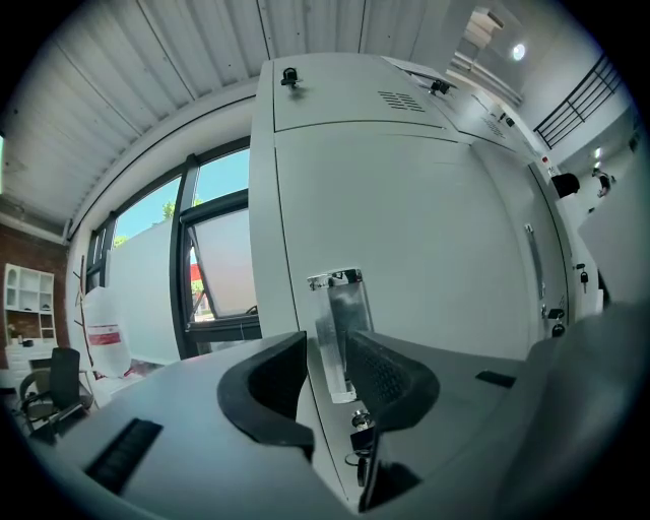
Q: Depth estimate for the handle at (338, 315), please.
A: 112 mm
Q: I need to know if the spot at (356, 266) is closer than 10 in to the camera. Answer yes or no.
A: Yes
